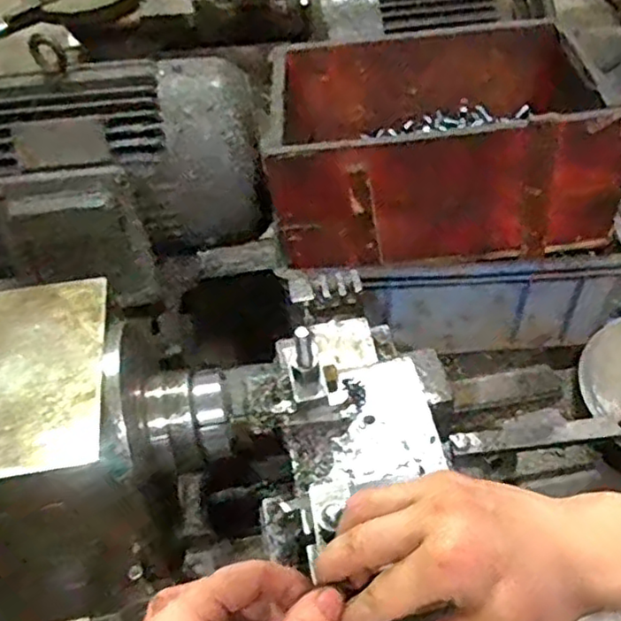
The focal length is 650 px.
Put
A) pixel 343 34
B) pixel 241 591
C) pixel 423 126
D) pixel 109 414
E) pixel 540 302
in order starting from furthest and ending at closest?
pixel 343 34, pixel 423 126, pixel 540 302, pixel 109 414, pixel 241 591

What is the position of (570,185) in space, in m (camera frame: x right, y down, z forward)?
(0.265, -0.126, 0.653)

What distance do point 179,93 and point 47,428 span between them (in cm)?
41.8

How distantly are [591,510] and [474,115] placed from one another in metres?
0.656

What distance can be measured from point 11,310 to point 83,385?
0.088m

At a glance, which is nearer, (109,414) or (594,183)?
(109,414)

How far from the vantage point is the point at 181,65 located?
725 millimetres

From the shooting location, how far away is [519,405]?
606mm

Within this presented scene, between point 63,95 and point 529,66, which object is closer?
point 63,95

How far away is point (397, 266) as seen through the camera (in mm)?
731

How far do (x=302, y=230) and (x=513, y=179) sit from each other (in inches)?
8.61

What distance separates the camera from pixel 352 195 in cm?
66.6

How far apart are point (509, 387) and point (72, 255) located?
440 mm

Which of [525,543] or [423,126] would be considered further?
[423,126]

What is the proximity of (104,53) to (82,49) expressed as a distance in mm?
39

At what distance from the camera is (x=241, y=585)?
0.279 meters

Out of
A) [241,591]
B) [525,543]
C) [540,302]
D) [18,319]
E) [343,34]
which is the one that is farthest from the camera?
[343,34]

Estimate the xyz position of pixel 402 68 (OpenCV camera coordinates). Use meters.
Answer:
(0.113, -0.283, 0.808)

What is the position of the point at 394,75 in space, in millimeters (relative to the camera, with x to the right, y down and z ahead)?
(105, -275, 812)

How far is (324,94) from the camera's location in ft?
2.626

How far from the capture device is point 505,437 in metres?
0.530

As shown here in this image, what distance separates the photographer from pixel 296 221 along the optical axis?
679mm

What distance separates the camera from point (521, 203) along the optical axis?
2.193 feet
